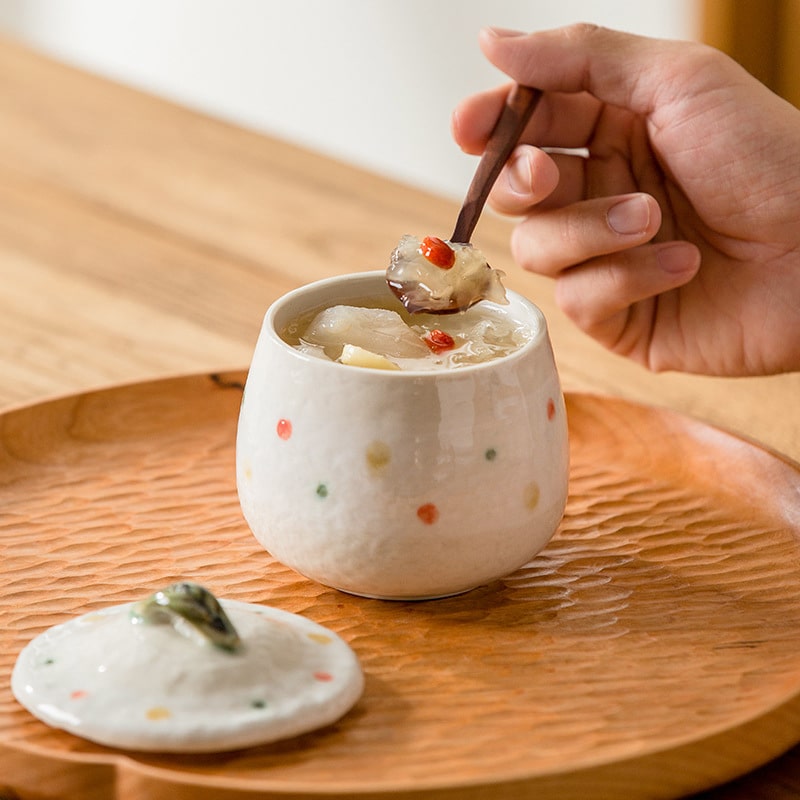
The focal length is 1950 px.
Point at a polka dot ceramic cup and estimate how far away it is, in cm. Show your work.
Position in the image: (401, 458)
Endpoints: (239, 437), (566, 482)
Size in pixels = sqrt((566 - 239)**2 + (482 - 437)**2) = 330 px
Real size ~ 8.5 cm
Distance from the camera = focal length * real size / size in pixels = 1950 * 8.5 / 330 = 50.2 cm
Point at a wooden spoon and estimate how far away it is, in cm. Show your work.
Position in the image: (496, 156)
Endpoints: (456, 240), (528, 86)
Size in pixels = sqrt((528 - 456)**2 + (240 - 86)**2) = 170 px
Real size ~ 5.4 cm
Distance from the camera = focal length * real size / size in pixels = 1950 * 5.4 / 170 = 61.9 cm
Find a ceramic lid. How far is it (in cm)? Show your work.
Position in the image: (186, 674)
Endpoints: (12, 674), (360, 674)
Size in pixels = 360 - 12 = 348 px
Real size ~ 8.2 cm
Distance from the camera = focal length * real size / size in pixels = 1950 * 8.2 / 348 = 45.9 cm
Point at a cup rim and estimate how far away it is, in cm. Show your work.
Position in the image: (354, 294)
Endpoints: (268, 308), (546, 340)
Size in pixels = sqrt((546 - 268)**2 + (340 - 308)**2) = 280 px
Real size ~ 7.7 cm
Distance from the camera = focal length * real size / size in pixels = 1950 * 7.7 / 280 = 53.6 cm
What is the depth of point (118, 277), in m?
0.78
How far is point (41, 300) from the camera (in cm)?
76.1
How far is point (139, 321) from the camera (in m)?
0.74
